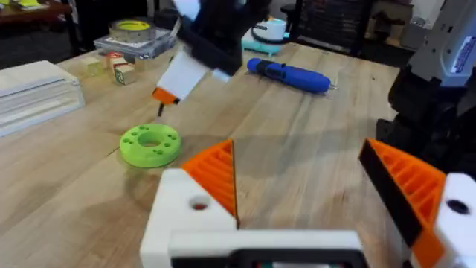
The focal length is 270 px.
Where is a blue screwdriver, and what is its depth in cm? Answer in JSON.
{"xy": [289, 76], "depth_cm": 63.7}
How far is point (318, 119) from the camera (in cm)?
55.0
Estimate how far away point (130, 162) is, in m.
0.38
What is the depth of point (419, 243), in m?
0.13
